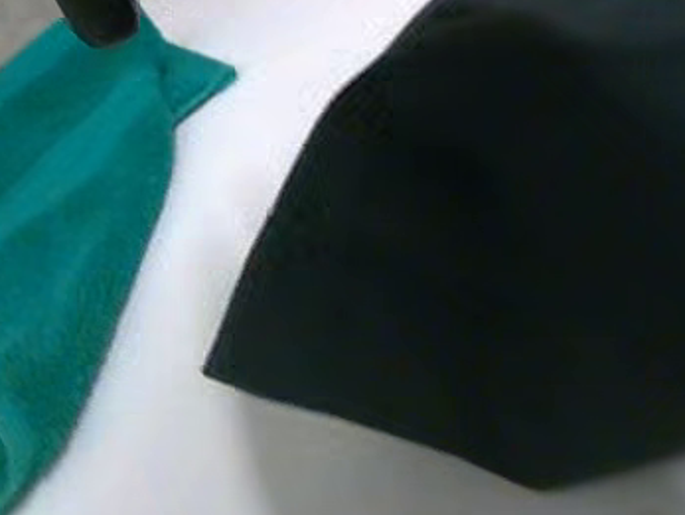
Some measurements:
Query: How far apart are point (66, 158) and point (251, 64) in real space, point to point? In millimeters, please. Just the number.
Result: 105
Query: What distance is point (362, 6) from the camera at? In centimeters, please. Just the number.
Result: 39.4
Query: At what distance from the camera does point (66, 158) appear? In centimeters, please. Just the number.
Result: 38.0
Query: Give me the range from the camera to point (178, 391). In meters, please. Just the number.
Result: 0.252
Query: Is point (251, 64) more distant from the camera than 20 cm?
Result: Yes.
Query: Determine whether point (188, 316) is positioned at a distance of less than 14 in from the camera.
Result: Yes.
